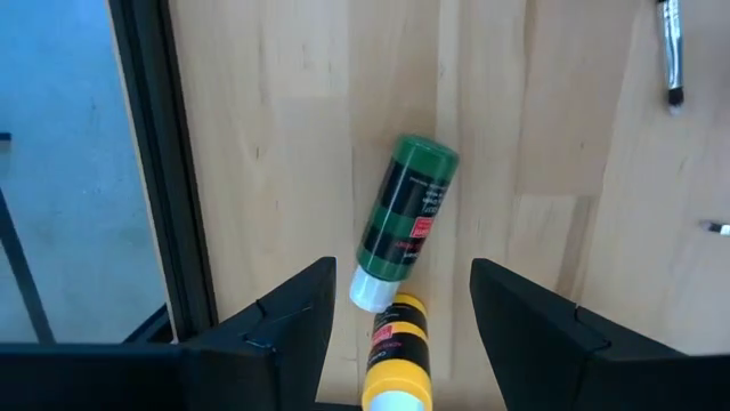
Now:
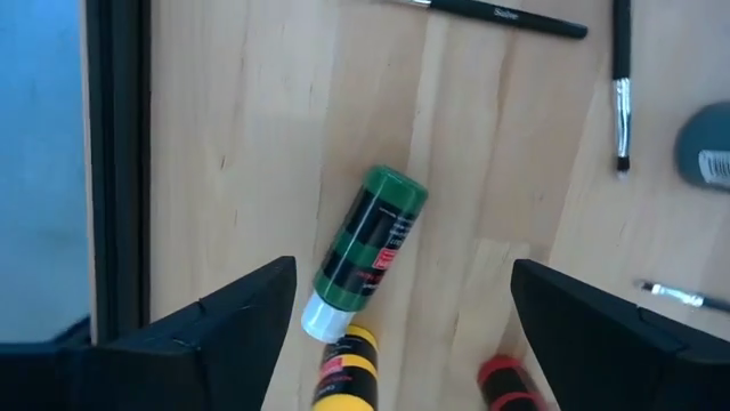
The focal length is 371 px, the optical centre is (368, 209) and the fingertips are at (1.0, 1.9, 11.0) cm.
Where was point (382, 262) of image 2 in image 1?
[419, 230]
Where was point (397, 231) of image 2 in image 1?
[431, 198]
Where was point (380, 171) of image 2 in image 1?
[408, 141]
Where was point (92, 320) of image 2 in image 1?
[169, 310]
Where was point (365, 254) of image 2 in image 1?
[402, 225]
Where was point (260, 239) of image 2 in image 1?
[305, 221]
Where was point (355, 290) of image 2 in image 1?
[396, 260]
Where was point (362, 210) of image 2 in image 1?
[393, 182]
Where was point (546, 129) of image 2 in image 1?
[583, 71]
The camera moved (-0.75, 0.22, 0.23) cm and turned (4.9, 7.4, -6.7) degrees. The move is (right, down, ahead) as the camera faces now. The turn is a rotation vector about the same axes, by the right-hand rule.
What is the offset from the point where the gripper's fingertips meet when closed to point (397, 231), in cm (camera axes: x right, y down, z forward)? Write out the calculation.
Same point in image 1: (431, 198)
Lens distortion: small
Without the rotation = (431, 198) rotated by (-4.9, -7.4, 6.7) degrees = (382, 234)
Disparity in x = 382 − 397 = -15 px
Pixels from centre = 382 − 368 = 14 px
Depth = (focal length × move right − pixels from centre × move ahead) / disparity = (371 × (-0.75) − 14 × 0.23) / (-15) = (-278.25 − 3.22) / (-15) = -281.47 / (-15) = 18.8 cm
Right of the camera = (x − centre x) × depth / focal length = (397 − 368) × 18.8 / 371 = 1.5 cm
Down from the camera = (y − centre y) × depth / focal length = (231 − 209) × 18.8 / 371 = 1.1 cm
Offset = (right, down, depth) − fingertips = (1.5, 1.1, 18.8) − (1.0, 1.9, 11.0) = (0.5, -0.8, 7.8) cm
Between the fingers? no
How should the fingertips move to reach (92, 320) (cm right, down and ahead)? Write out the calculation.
Same point in image 1: (169, 310)
Lens distortion: small, but the point shifts too little to triangulate reliably
Depth ≈ 22.0 cm
Right of the camera ≈ -16.6 cm
Down from the camera ≈ 6.7 cm
Offset = (right, down, depth) − fingertips = (-16.6, 6.7, 22.0) − (1.0, 1.9, 11.0) = (-17.6, 4.8, 11.0) cm
Between the fingers? no
